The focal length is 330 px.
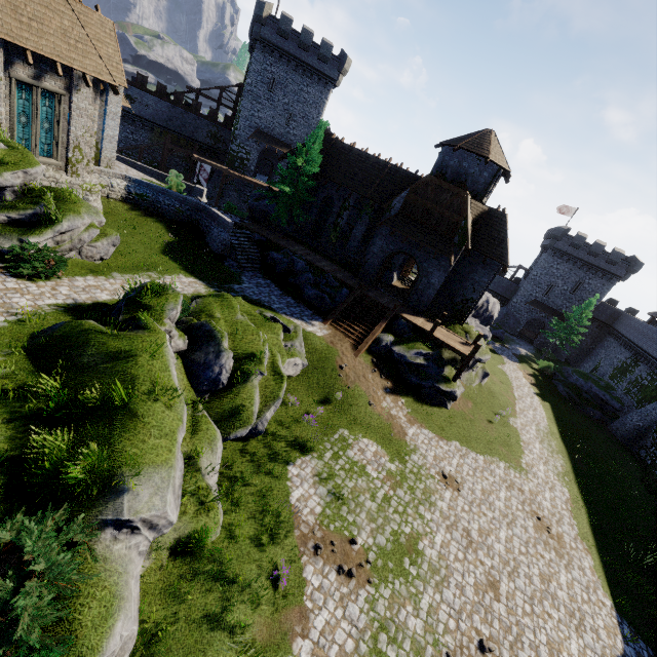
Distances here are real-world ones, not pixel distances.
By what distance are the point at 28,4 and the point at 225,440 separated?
22.3 metres

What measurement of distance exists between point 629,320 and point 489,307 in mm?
28435

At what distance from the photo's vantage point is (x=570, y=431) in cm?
2900

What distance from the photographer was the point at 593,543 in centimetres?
1734

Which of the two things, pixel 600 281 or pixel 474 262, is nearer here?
pixel 474 262

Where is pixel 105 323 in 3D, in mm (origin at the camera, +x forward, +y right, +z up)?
(12438, -8454, 175)

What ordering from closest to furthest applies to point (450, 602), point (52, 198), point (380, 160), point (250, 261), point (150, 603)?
point (150, 603) → point (450, 602) → point (52, 198) → point (250, 261) → point (380, 160)

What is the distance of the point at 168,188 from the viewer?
25.8m

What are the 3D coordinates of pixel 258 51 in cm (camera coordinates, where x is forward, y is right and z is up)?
(3772, -807, 3177)

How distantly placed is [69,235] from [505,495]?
25147mm

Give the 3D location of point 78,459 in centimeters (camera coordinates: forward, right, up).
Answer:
(746, -567, -297)

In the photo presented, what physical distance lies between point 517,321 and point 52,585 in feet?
197

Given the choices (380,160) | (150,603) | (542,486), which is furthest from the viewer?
(380,160)

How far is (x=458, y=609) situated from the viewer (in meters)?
11.4

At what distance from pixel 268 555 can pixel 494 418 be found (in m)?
20.5

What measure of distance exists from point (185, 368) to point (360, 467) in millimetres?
8894

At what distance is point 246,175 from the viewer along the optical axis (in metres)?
44.2

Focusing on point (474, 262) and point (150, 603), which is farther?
point (474, 262)

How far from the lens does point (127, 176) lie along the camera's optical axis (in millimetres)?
23719

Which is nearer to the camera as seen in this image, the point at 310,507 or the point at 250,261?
the point at 310,507

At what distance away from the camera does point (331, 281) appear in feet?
79.5

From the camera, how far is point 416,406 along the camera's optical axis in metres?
21.5

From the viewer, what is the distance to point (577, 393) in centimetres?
3656
